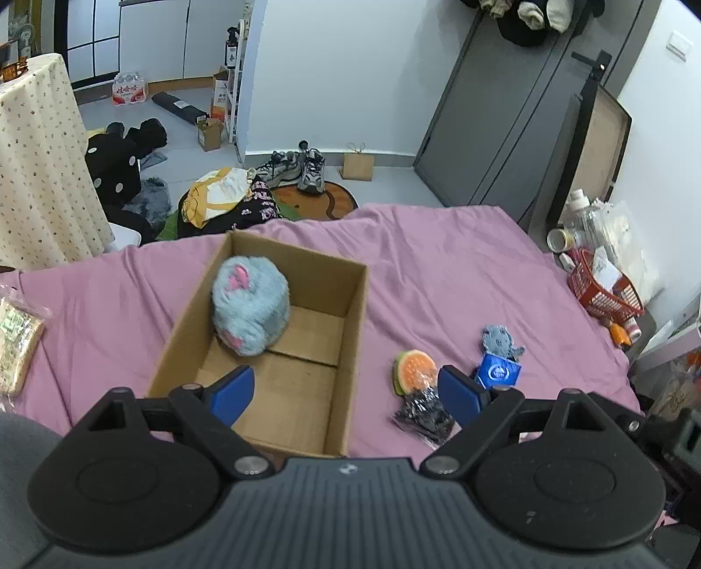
I need the actual distance from the surface at (129, 58) to the box at pixel (357, 314), not the on-screen one.
Answer: Around 7.9 ft.
Range to the box at pixel (357, 314)?
Answer: Estimated at 1.0 ft.
The surface at (479, 115) and the plush at pixel (250, 303): which one is nearer to the camera?
Answer: The plush at pixel (250, 303), by the look of it.
From where this photo was taken, how far away is the surface at (129, 58)?
Answer: 4.5 ft from the camera.
Which of the two, the surface at (352, 139) or the surface at (318, 110), is further from the camera?
Answer: The surface at (352, 139) is more distant.
What is the distance between the camera and the surface at (157, 159)?
Answer: The surface at (157, 159) sits about 3.9 ft away.
Distance of the surface at (295, 137) from the lens?
Answer: I'd estimate 4.2 ft.
camera to the surface at (225, 161) distance pls
Answer: The camera is 4.3 ft from the surface at (225, 161).
